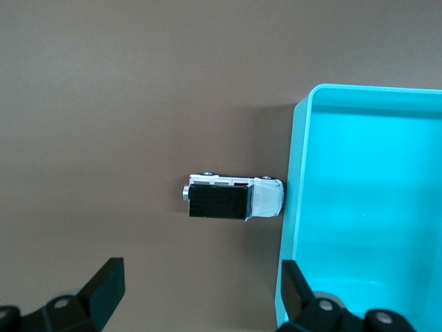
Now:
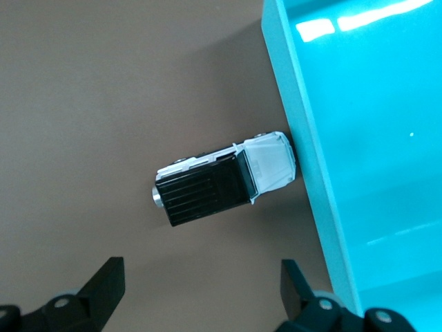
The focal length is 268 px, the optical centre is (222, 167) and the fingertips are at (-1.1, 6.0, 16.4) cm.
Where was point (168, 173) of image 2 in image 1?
[199, 181]
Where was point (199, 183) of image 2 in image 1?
[218, 196]
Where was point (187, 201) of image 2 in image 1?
[206, 204]
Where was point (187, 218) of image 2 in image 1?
[201, 215]
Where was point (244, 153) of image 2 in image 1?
[252, 187]
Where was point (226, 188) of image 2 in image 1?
[234, 205]
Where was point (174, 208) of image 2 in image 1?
[196, 205]
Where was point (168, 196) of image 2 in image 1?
[195, 196]
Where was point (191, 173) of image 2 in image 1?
[215, 187]
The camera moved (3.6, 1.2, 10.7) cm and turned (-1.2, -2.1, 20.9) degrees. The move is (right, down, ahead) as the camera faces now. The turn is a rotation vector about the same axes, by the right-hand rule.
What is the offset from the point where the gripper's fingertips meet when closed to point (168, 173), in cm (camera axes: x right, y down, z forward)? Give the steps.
Same point in image 1: (199, 181)
Lens distortion: small
Corrected for the turn = (199, 181) rotated by (1.2, 2.1, -20.9) degrees = (214, 181)
Disparity in x = 214 - 168 = 46 px
Pixels from centre = 214 - 222 = -8 px
Depth = (focal length · move right - pixels from centre · move ahead) / disparity = (268 · 3.6 - (-8) · 10.7) / 46 = (964.8 - (-85.6)) / 46 = 1050.4 / 46 = 22.8 cm
Right of the camera = (x - centre x) · depth / focal length = (168 - 222) · 22.8 / 268 = -4.6 cm
Down from the camera = (y - centre y) · depth / focal length = (173 - 167) · 22.8 / 268 = 0.5 cm
Offset = (right, down, depth) - fingertips = (-4.6, 0.5, 22.8) - (-1.1, 6.0, 16.4) = (-3.5, -5.5, 6.4) cm
Between the fingers? no
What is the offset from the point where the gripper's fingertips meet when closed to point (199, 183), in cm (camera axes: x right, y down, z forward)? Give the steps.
Same point in image 1: (218, 196)
Lens distortion: small
Corrected for the turn = (218, 196) rotated by (1.2, 2.1, -20.9) degrees = (237, 188)
Disparity in x = 237 - 199 = 38 px
Pixels from centre = 237 - 222 = 15 px
Depth = (focal length · move right - pixels from centre · move ahead) / disparity = (268 · 3.6 - 15 · 10.7) / 38 = (964.8 - 160.5) / 38 = 804.3 / 38 = 21.2 cm
Right of the camera = (x - centre x) · depth / focal length = (199 - 222) · 21.2 / 268 = -1.8 cm
Down from the camera = (y - centre y) · depth / focal length = (183 - 167) · 21.2 / 268 = 1.3 cm
Offset = (right, down, depth) - fingertips = (-1.8, 1.3, 21.2) - (-1.1, 6.0, 16.4) = (-0.7, -4.7, 4.8) cm
Between the fingers? no
